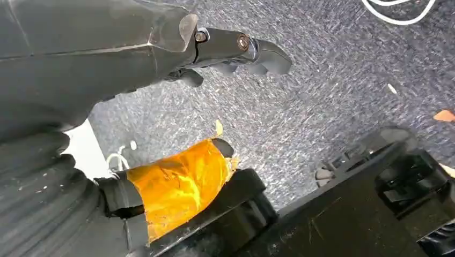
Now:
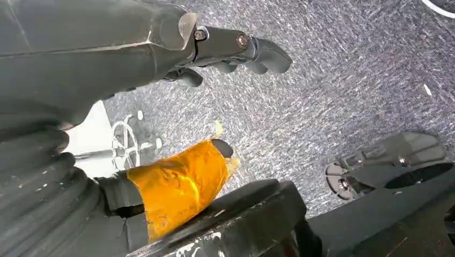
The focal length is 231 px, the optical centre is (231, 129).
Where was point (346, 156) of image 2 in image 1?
[332, 159]
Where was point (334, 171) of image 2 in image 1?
[322, 175]
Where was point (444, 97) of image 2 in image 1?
[407, 93]
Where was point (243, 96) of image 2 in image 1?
[230, 114]
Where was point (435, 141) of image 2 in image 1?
[407, 134]
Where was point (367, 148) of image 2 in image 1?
[350, 148]
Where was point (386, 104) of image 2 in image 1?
[359, 105]
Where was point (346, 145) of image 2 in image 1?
[331, 148]
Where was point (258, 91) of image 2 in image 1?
[243, 108]
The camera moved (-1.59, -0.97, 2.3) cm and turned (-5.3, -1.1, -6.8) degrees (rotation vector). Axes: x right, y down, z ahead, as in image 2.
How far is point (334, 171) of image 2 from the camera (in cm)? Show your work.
Match in image 1: (322, 175)
Lens distortion: small
Corrected for the turn = (322, 175) rotated by (5.3, 1.1, 6.8) degrees = (321, 164)
Shift in x = 321 - 334 = -13 px
Pixels from centre = 321 - 231 = 90 px
Depth = (focal length · move right - pixels from centre · move ahead) / shift = (231 · (-1.59) - 90 · 2.3) / (-13) = (-367.29 - 207) / (-13) = -574.29 / (-13) = 44.2 cm
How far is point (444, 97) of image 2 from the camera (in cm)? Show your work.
Match in image 1: (407, 93)
Lens distortion: small
Corrected for the turn = (407, 93) rotated by (5.3, 1.1, 6.8) degrees = (421, 92)
Shift in x = 421 - 444 = -23 px
Pixels from centre = 421 - 231 = 190 px
Depth = (focal length · move right - pixels from centre · move ahead) / shift = (231 · (-1.59) - 190 · 2.3) / (-23) = (-367.29 - 437) / (-23) = -804.29 / (-23) = 35.0 cm
